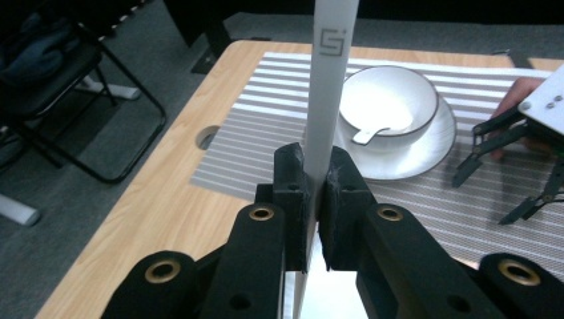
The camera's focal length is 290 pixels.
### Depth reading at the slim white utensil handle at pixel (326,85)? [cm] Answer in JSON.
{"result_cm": 6.7}

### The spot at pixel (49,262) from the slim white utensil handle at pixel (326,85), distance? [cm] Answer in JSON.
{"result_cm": 143.1}

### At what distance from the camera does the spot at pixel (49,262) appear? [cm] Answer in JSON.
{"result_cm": 110.0}

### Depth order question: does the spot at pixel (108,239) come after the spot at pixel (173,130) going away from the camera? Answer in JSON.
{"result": false}

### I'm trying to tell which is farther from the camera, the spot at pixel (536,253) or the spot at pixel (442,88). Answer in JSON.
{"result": "spot at pixel (442,88)"}

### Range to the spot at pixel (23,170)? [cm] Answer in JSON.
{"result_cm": 142.2}

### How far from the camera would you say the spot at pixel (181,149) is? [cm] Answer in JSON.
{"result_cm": 46.0}

